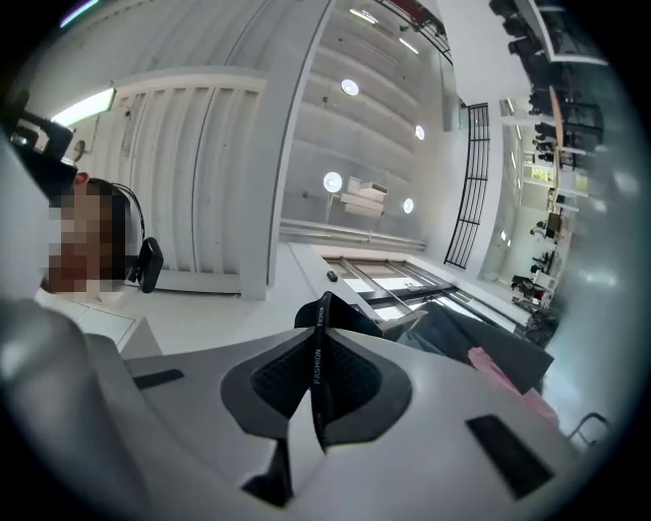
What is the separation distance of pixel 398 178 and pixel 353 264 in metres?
4.263

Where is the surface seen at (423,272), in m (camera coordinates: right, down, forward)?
(3.122, 0.523, 4.193)

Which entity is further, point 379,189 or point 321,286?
point 379,189

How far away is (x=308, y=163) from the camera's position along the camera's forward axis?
13.989 feet

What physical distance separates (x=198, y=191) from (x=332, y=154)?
448.6 cm

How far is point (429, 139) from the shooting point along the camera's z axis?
4.793 meters

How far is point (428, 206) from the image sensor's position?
17.098ft

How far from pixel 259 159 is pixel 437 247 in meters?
6.186

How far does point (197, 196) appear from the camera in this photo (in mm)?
1118

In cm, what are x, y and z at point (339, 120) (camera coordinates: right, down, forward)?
(58.8, -442.2, 410.4)

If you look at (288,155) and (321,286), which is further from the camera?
(321,286)

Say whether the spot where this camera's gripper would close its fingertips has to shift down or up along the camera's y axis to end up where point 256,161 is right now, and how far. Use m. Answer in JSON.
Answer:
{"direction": "up", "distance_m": 0.740}

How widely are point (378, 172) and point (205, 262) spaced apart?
19.511 feet

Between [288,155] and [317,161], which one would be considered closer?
[288,155]

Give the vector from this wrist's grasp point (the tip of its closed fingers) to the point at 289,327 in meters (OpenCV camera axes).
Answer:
(-0.242, 0.508, 1.016)

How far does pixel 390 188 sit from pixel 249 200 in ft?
19.330

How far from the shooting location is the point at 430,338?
39.2 centimetres

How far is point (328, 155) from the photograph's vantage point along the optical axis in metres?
4.386

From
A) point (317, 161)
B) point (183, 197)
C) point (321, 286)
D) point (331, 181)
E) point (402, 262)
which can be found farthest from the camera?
point (402, 262)

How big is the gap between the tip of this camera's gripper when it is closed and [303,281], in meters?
1.833

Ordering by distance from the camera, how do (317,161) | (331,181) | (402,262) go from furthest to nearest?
(402,262) → (317,161) → (331,181)

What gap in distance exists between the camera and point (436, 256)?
4.949 meters

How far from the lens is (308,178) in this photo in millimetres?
4386

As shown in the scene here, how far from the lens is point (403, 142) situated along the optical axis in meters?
5.130

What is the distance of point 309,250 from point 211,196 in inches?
86.90

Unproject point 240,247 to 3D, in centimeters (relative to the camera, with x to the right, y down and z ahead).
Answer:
(-65.7, -5.9, 117.1)

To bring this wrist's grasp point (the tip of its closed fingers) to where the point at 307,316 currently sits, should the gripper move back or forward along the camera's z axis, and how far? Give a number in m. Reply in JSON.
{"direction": "forward", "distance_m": 0.062}
